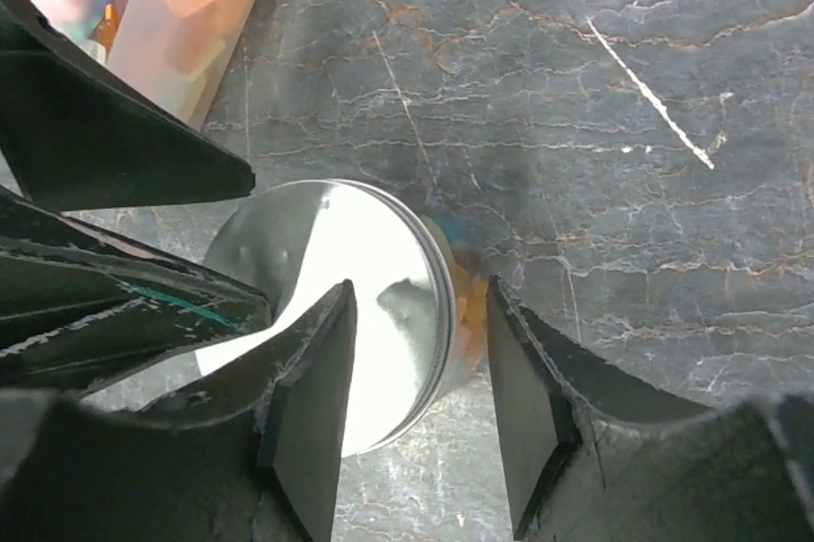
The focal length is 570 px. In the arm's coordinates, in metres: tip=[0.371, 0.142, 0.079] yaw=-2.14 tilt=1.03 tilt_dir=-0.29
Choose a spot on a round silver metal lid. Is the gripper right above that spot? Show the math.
Round silver metal lid: at (315, 234)
Spot straight below the gripper: (420, 292)
Error right in the picture ~ -0.031 m
Error up in the picture ~ 0.017 m
Picture right, in the arm's axes = (cos(yaw), sin(yaw)) = (cos(-2.14), sin(-2.14)) = (-0.539, -0.842)
Picture up, in the arm's axes = (-sin(yaw), cos(yaw)) = (0.842, -0.539)
Move = error right * picture right + error up * picture up = -0.031 * (-0.539, -0.842) + 0.017 * (0.842, -0.539) = (0.031, 0.017) m
Goal = tip + move = (0.371, 0.142) + (0.031, 0.017) = (0.402, 0.159) m
Length of the move = sqrt(0.031**2 + 0.017**2) = 0.035 m
Lined up (within 0.02 m)? 0.035 >= 0.02, so no
